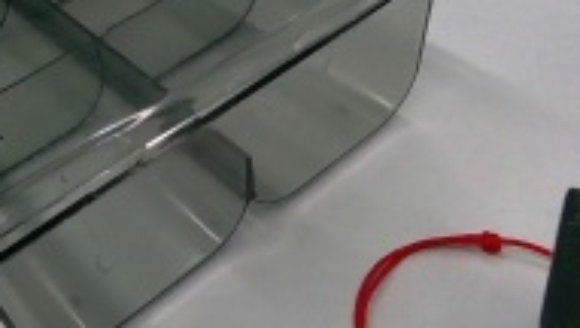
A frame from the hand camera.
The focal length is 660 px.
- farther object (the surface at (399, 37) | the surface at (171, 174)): the surface at (399, 37)
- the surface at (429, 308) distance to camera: 0.150 m
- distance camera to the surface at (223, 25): 0.210 m
